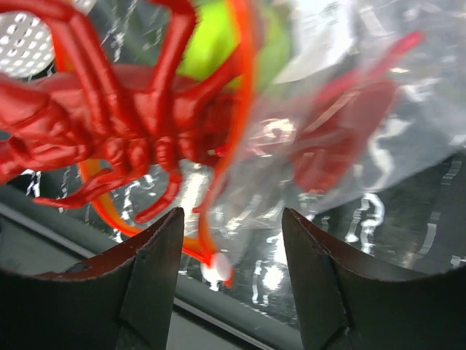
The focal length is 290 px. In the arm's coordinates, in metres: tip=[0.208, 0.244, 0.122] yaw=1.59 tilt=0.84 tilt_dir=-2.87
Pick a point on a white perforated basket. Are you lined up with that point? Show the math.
White perforated basket: at (26, 50)
Going straight down, the gripper lands at: (268, 191)
Gap right in the picture ≈ -0.249 m
Gap up in the picture ≈ 0.146 m
Picture right, in the arm's axes = (cos(yaw), sin(yaw)) = (cos(1.59), sin(1.59)) = (-0.019, 1.000)
Picture up, in the arm's axes = (-sin(yaw), cos(yaw)) = (-1.000, -0.019)
Move = gap right × picture right + gap up × picture up = -0.249 × (-0.019, 1.000) + 0.146 × (-1.000, -0.019) = (-0.141, -0.252) m
Target = tip + move = (0.208, 0.244) + (-0.141, -0.252) = (0.067, -0.008) m
Length of the move = √((-0.141)² + (-0.252)²) = 0.289 m
Lined up (within 0.02 m)? 0.289 ≥ 0.02, so no
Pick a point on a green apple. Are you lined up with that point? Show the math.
Green apple: at (214, 39)
Going straight down, the gripper lands at: (268, 191)
Gap right in the picture ≈ -0.017 m
Gap up in the picture ≈ 0.100 m
Picture right, in the arm's axes = (cos(yaw), sin(yaw)) = (cos(1.59), sin(1.59)) = (-0.019, 1.000)
Picture up, in the arm's axes = (-sin(yaw), cos(yaw)) = (-1.000, -0.019)
Move = gap right × picture right + gap up × picture up = -0.017 × (-0.019, 1.000) + 0.100 × (-1.000, -0.019) = (-0.100, -0.019) m
Target = tip + move = (0.208, 0.244) + (-0.100, -0.019) = (0.108, 0.225) m
Length of the move = √((-0.100)² + (-0.019)²) = 0.102 m
Lined up (within 0.02 m)? 0.102 ≥ 0.02, so no
